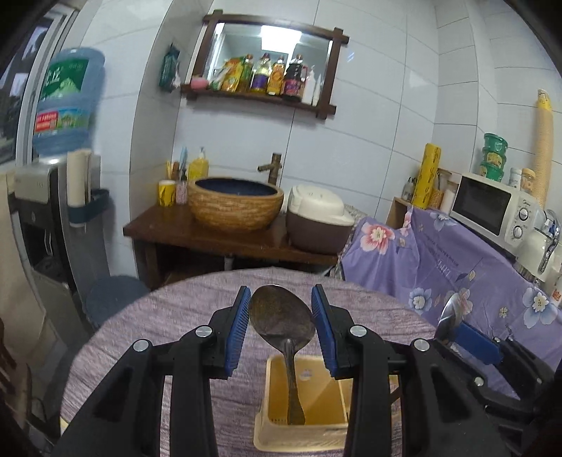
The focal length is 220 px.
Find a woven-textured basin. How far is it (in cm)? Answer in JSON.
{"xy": [223, 204], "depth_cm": 66.0}
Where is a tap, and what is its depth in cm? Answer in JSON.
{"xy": [274, 167], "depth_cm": 94.7}
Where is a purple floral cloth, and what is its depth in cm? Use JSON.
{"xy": [432, 261], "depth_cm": 78.6}
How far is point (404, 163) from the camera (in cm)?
108.0
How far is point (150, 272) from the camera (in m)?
0.723
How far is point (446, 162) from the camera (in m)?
0.906
